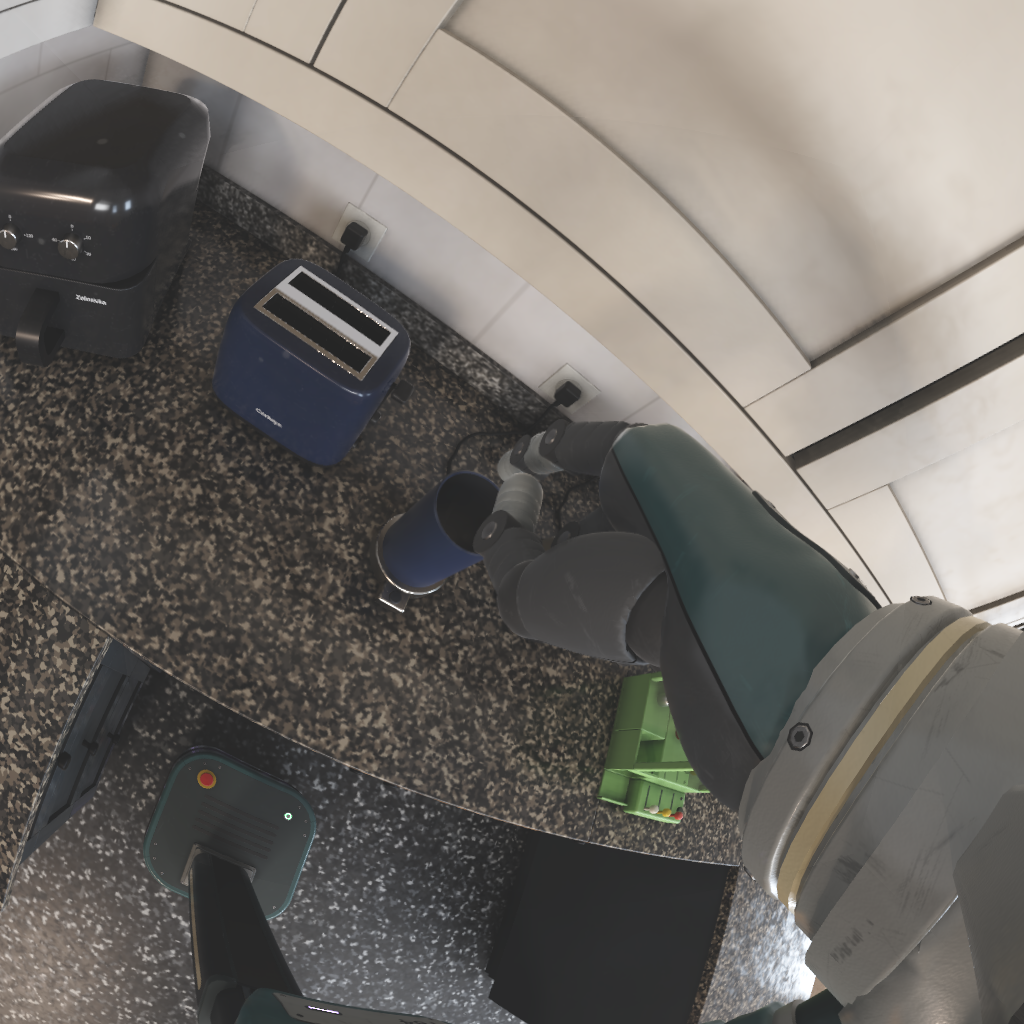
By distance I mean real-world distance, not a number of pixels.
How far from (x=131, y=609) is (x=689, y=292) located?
657mm

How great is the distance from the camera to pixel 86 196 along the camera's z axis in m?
0.312

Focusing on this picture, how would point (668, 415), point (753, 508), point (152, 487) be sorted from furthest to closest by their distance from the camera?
1. point (668, 415)
2. point (152, 487)
3. point (753, 508)

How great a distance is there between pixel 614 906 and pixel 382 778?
101.4cm

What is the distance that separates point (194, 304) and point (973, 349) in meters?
0.956

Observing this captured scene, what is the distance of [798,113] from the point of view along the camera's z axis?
18.7 centimetres

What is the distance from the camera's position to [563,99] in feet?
0.738

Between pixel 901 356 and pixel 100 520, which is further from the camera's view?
pixel 100 520

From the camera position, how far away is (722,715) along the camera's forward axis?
0.227ft

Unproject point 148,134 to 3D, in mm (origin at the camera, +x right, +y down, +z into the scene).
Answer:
(-414, -430, 353)

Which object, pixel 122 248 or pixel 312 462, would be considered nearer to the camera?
pixel 122 248

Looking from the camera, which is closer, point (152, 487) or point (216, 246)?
point (152, 487)

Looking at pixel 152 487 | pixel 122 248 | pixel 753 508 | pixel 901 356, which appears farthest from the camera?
pixel 152 487

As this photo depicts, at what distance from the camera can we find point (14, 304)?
1.257 ft

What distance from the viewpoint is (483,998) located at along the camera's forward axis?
121.2 cm

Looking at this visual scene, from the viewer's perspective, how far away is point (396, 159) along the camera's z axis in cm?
27.0

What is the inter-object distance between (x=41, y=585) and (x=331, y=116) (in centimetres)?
58.9

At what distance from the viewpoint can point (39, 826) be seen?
15.80 inches

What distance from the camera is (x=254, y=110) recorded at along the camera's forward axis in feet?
1.839

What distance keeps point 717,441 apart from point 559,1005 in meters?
1.578

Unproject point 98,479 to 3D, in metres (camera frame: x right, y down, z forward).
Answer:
(-0.532, -0.042, 0.497)

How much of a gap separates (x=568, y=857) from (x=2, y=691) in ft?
5.066

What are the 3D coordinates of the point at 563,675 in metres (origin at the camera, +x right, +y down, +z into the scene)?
(0.087, 0.276, 0.821)
